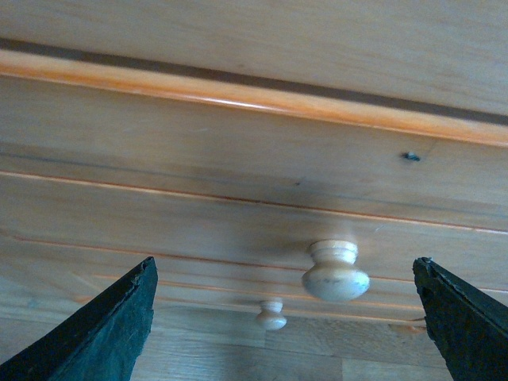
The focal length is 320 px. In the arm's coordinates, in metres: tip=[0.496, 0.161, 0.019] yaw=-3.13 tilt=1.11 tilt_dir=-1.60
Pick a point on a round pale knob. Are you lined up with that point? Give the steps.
Round pale knob: pixel (335, 271)
Going straight down, the gripper lands at: (235, 367)
Offset right in the image ≈ 0.022 m
Offset up in the image ≈ 0.003 m
Image right, in the arm's axes = (cos(yaw), sin(yaw)) = (cos(-3.13), sin(-3.13)) = (-1.000, -0.012)
Image up, in the arm's axes = (-sin(yaw), cos(yaw)) = (0.012, -1.000)
Move = offset right × image right + offset up × image up = 0.022 × (-1.000, -0.012) + 0.003 × (0.012, -1.000) = (-0.022, -0.003) m
Target = tip + move = (0.496, 0.161) + (-0.022, -0.003) = (0.474, 0.158) m
Distance to move = √((-0.022)² + (-0.003)²) = 0.022 m
Lined up (within 0.02 m)? 0.022 ≥ 0.02, so no
